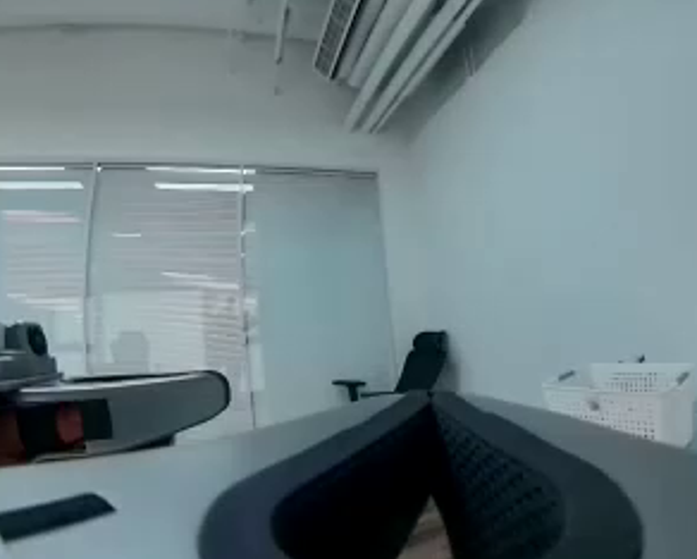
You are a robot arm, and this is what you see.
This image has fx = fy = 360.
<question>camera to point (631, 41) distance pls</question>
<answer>about 3.0 feet</answer>
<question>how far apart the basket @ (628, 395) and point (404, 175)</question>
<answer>about 8.7 feet</answer>
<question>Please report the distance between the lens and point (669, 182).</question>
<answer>about 2.9 feet</answer>
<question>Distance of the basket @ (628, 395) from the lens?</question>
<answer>about 2.2 feet</answer>
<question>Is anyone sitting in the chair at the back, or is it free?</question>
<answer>It's free</answer>
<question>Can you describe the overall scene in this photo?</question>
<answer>This looks like an office-style room with pale walls, seen from just above a light-coloured tabletop. Dark gripper fingers fill the bottom of the view, with a grey and black device to the left and a white perforated container to the right. Behind the table are glass panels, an empty chair and some ducts or pipes up by the ceiling.</answer>
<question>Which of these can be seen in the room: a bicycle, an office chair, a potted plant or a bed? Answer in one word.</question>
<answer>Chair</answer>
